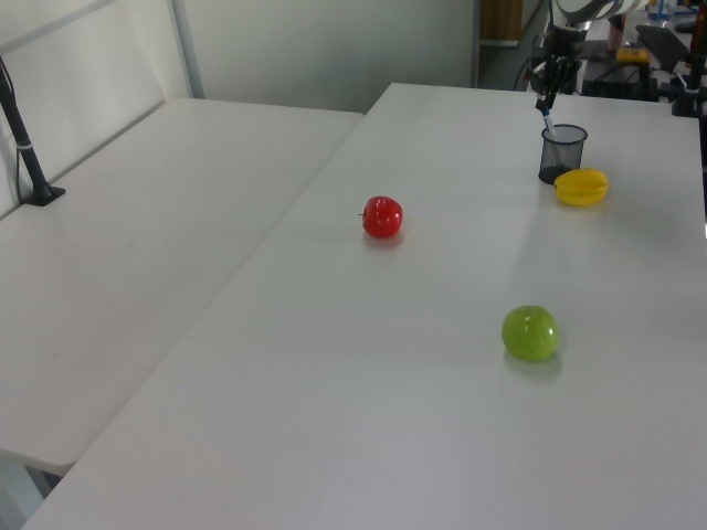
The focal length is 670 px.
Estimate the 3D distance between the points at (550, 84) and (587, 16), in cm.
24.0
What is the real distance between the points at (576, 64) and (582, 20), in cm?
25.2
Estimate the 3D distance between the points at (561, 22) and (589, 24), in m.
0.051
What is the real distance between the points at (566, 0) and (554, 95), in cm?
29.0
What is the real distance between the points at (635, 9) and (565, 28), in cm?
13.6
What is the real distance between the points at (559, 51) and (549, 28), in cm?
4.7
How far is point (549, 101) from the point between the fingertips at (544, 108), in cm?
1.9
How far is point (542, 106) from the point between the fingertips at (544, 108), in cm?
2.0
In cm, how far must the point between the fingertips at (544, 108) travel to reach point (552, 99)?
2.5
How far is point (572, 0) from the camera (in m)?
1.093
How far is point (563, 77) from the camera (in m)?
1.341
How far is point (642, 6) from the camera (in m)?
1.146
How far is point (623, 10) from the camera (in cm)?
112.9
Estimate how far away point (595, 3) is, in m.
1.074
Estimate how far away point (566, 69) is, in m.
1.324
